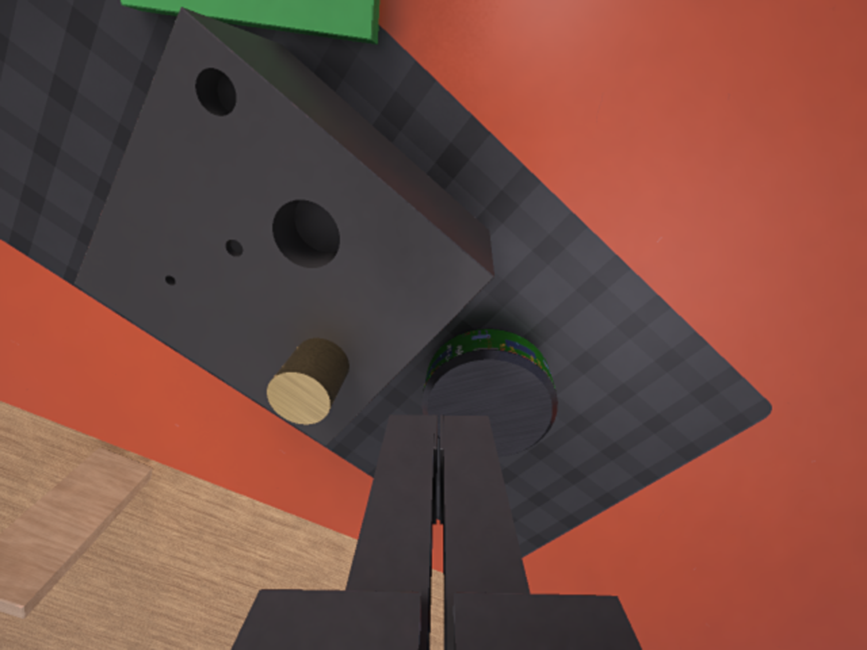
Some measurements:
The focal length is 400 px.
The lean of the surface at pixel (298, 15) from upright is 90 deg.
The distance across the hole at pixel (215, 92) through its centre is 15 mm.
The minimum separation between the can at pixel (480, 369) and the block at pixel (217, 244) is 28 mm.
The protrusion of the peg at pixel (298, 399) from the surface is 28 mm.
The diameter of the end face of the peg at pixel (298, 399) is 27 mm.
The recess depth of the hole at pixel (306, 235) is 22 mm.
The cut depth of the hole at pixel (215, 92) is 14 mm.
